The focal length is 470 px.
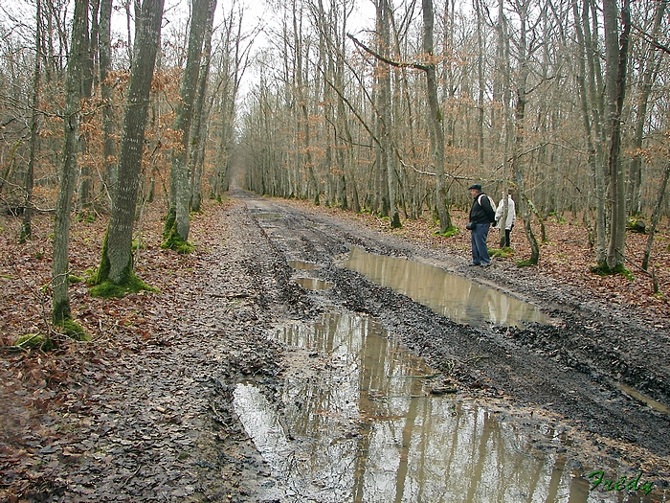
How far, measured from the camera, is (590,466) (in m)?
3.96

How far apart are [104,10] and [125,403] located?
599 inches

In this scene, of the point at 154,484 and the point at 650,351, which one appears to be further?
the point at 650,351

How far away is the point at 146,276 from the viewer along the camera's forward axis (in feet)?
33.9

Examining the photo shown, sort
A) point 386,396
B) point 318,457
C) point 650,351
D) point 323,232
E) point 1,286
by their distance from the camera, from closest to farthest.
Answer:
point 318,457 → point 386,396 → point 650,351 → point 1,286 → point 323,232

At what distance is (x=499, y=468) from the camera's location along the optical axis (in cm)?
400

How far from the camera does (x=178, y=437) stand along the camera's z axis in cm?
419

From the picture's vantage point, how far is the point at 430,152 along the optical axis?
27.7m

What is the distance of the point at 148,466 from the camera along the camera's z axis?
12.2 ft

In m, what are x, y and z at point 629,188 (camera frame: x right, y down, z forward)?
(16.06, -3.45, 25.72)

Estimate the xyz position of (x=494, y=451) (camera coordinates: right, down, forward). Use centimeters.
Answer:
(143, 180, 424)

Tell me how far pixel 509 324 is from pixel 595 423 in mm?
3390

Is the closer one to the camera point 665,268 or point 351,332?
point 351,332

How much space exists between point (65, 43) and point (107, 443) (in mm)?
8978

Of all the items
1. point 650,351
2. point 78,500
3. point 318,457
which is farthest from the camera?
point 650,351

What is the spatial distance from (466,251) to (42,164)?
19519 mm

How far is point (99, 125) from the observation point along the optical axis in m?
13.5

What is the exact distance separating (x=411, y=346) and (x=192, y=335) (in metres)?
3.19

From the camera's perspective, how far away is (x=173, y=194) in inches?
622

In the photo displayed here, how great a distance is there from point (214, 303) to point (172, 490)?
5.48 m

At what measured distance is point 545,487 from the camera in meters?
3.73

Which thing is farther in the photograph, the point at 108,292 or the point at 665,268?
the point at 665,268

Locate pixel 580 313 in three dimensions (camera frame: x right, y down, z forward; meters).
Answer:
(4.41, 1.12, 8.46)
